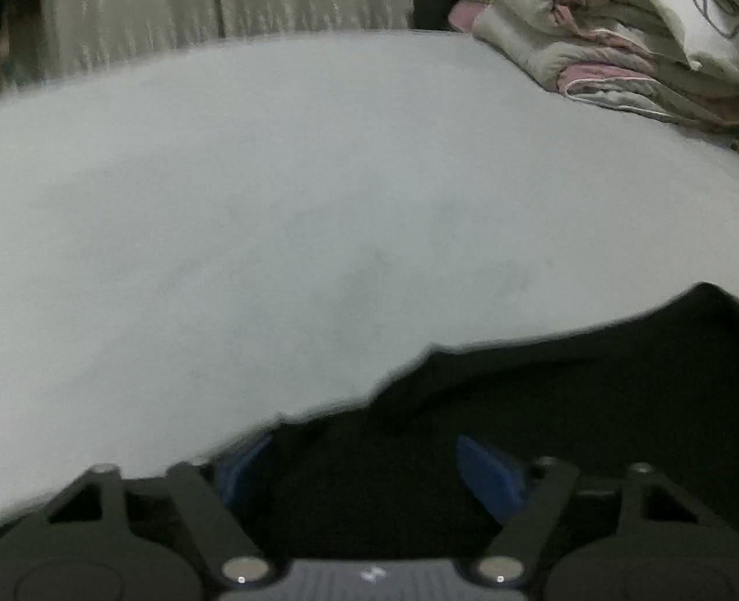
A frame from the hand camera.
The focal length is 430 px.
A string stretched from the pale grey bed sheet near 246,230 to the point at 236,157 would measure 107 millimeters.
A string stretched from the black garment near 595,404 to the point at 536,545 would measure 124 millimeters.
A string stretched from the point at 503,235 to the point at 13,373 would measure 284 millimeters.
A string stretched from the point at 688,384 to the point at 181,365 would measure 241 millimeters.
